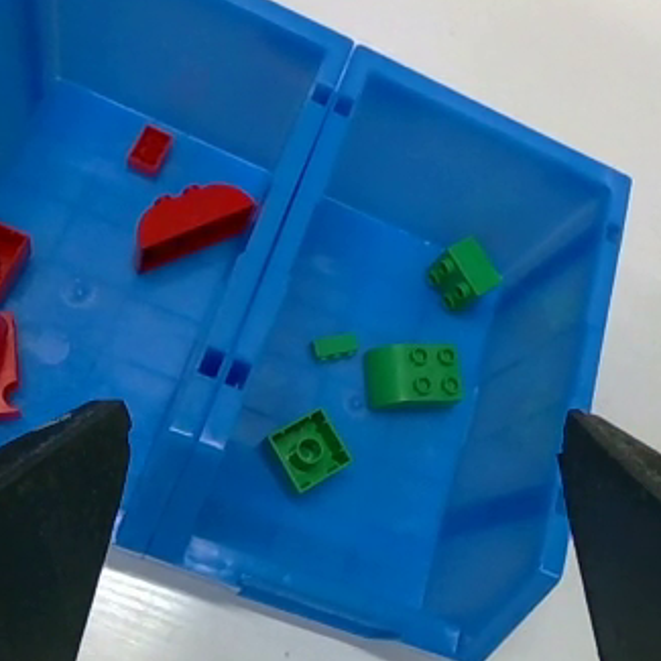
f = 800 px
est. length of the green block at (x=401, y=373) (centimeters): 5.1
the green brick at (x=464, y=275) - width (centimeters): 3.4
width of the green block at (x=401, y=373) in scene (centimeters): 3.2
depth reading for the green brick at (x=464, y=275) (centimeters): 43.7
distance between the green block at (x=401, y=373) and the green brick at (x=464, y=275) (centimeters): 6.6
